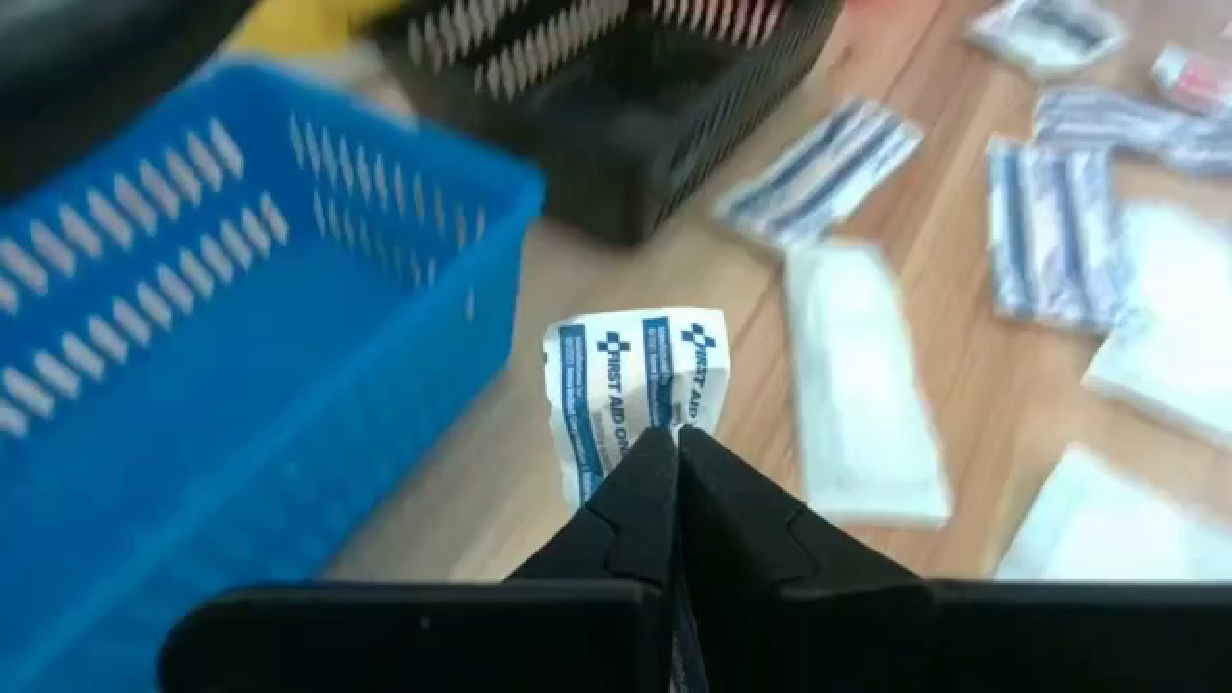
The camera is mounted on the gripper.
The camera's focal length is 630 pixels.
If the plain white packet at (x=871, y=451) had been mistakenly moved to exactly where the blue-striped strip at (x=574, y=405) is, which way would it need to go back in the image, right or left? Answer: Right.
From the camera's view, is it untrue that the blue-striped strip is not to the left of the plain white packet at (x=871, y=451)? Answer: Yes.
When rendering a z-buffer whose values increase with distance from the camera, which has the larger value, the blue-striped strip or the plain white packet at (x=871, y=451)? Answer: The plain white packet.
